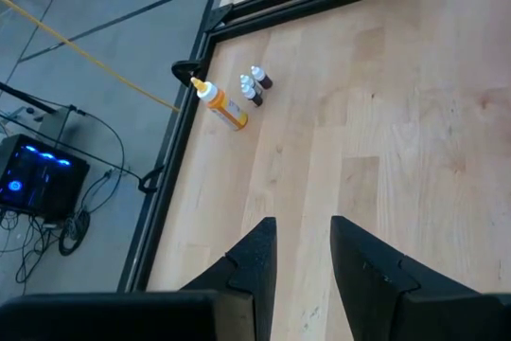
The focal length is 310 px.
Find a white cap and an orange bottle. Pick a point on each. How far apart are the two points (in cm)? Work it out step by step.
White cap: at (258, 74), depth ≈ 49.5 cm
Orange bottle: at (210, 94), depth ≈ 44.8 cm
Difference in the image plane ≈ 8.2 cm
Depth difference = 49.5 - 44.8 = 4.7 cm
Distance = sqrt(difference in the image plane^2 + depth difference^2) = sqrt(8.2^2 + 4.7^2) = 9.5 cm
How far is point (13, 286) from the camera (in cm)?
217.6
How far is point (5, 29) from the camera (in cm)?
492.6
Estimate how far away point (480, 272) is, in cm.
29.2
